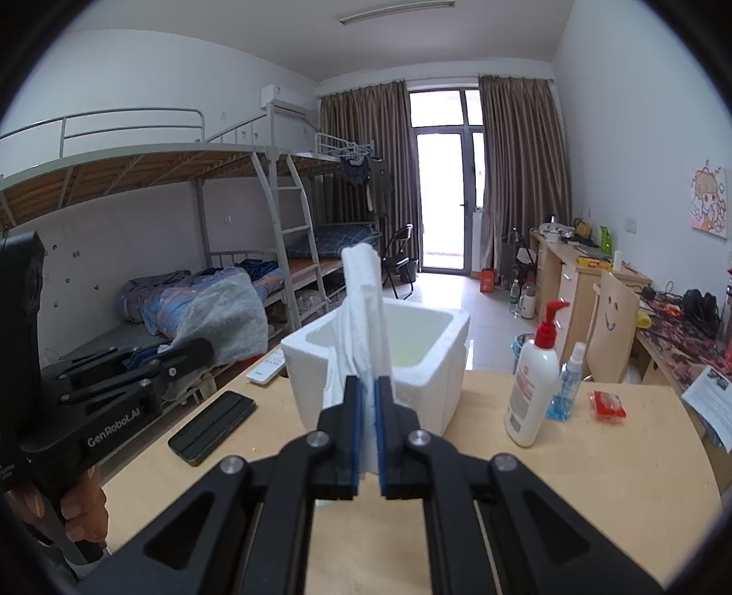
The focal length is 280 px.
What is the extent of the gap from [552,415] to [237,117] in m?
3.348

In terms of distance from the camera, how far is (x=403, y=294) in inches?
118.82

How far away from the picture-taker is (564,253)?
5.182 feet

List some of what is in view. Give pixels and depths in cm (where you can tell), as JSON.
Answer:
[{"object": "small blue spray bottle", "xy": [565, 385], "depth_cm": 32.2}, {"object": "red packet", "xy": [607, 405]}, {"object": "white paper towel", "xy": [364, 321], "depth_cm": 13.7}, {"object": "black phone", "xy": [213, 426], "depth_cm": 36.8}, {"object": "red pump", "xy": [545, 334], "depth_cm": 27.2}]

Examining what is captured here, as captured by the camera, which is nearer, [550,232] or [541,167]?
[550,232]

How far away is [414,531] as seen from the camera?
0.227 metres

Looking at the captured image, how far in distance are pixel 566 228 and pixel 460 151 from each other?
68.17 inches

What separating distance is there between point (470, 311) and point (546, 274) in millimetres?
811

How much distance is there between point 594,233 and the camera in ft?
6.160

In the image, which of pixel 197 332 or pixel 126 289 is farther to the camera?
pixel 126 289

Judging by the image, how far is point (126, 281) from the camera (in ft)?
5.157

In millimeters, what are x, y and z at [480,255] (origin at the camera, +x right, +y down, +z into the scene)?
(1453, -723, 3319)

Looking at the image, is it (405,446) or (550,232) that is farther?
(550,232)

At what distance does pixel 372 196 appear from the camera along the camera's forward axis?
124.93 inches

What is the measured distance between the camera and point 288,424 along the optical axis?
1.298 ft

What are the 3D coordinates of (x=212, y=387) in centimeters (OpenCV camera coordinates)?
(-95.3, 46.5, 150.2)

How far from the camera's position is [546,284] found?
203.5 centimetres

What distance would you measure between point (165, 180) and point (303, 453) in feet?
8.142
